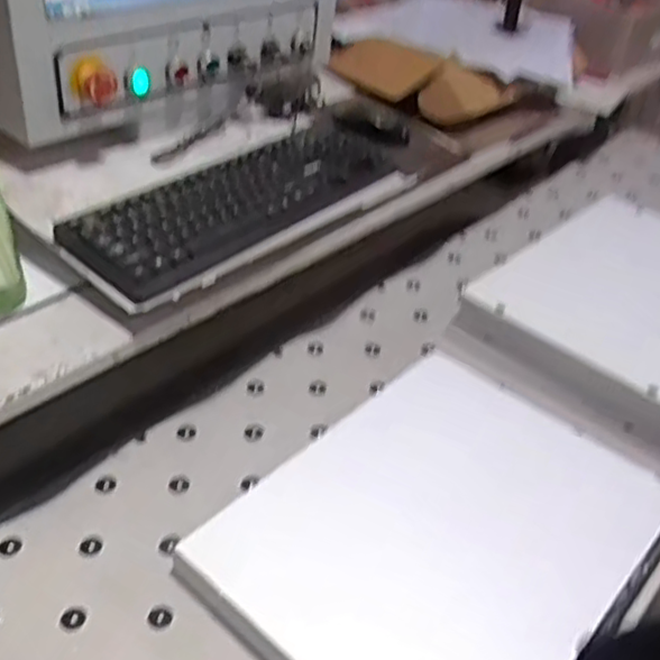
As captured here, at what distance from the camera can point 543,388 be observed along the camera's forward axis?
85.6 cm

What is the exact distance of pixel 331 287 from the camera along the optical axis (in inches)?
55.18

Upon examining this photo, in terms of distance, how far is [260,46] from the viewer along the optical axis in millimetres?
969

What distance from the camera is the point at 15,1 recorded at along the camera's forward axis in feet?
2.335

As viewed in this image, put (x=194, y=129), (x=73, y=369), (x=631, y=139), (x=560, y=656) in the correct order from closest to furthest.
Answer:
(x=73, y=369) < (x=560, y=656) < (x=194, y=129) < (x=631, y=139)

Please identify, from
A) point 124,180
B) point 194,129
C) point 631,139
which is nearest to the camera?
point 124,180

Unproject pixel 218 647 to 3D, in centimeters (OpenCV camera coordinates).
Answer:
(-9.1, 25.7, 60.2)

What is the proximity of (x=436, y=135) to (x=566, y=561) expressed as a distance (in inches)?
24.60

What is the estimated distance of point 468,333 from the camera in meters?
0.898

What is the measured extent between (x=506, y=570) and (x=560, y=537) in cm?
6.6

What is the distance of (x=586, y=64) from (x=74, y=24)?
857mm

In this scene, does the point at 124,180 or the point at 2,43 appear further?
the point at 124,180

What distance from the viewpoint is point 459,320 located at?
0.893 m

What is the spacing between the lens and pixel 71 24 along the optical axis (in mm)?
758

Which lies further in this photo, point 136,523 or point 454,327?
point 454,327

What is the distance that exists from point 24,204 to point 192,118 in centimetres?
26.4

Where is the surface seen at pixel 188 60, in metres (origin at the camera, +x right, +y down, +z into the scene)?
(-0.170, -0.324, 0.890)

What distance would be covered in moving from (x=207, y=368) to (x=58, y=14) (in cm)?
74.5

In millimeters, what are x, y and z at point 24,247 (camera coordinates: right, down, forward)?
(-318, -86, 773)

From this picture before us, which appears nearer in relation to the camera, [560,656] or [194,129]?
[560,656]

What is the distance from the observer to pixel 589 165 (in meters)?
1.230

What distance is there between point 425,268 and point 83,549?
1.904ft

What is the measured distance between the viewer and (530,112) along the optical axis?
3.815ft
